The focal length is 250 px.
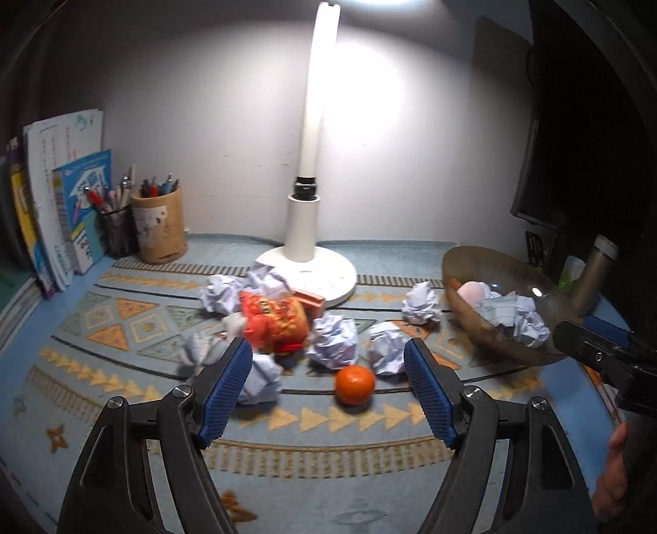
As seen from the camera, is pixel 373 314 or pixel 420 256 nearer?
pixel 373 314

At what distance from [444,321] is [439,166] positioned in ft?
0.898

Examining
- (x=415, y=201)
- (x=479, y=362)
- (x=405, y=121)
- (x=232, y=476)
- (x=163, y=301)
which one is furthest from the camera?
(x=415, y=201)

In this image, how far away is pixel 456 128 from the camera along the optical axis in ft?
1.164

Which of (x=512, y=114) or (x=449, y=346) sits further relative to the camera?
(x=512, y=114)

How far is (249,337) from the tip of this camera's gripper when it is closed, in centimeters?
9.4

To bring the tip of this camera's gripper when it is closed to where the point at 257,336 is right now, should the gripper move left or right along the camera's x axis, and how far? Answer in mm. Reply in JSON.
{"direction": "left", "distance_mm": 57}

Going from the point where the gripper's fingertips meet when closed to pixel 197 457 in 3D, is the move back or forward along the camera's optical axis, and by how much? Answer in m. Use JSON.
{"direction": "back", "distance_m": 0.084}

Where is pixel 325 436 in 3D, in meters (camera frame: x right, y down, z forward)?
(0.000, 0.142, 0.188)

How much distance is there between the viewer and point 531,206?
0.320 meters

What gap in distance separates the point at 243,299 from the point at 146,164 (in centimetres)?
38.4

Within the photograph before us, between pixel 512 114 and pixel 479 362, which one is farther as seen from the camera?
pixel 512 114

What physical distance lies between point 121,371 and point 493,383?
0.437 metres

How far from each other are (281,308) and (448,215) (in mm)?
388

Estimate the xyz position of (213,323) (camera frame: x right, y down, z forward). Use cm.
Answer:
(-13.8, 6.0, 28.6)

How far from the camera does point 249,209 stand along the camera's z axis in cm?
42.9

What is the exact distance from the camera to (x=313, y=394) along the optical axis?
0.225 m

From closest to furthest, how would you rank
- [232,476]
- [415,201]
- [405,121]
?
[232,476] < [405,121] < [415,201]

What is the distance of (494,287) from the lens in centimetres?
40.3

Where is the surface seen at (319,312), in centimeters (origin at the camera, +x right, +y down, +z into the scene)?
(-0.6, 4.3, 28.2)

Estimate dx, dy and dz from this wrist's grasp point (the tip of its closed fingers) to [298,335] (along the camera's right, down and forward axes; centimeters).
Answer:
(-2.6, 2.5, 11.1)

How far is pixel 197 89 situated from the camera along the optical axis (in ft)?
0.989

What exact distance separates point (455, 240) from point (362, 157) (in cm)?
26.1

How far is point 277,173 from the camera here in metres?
0.398

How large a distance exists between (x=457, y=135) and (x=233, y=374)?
48.5cm

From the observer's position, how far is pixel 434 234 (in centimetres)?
46.9

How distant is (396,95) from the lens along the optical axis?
328 millimetres
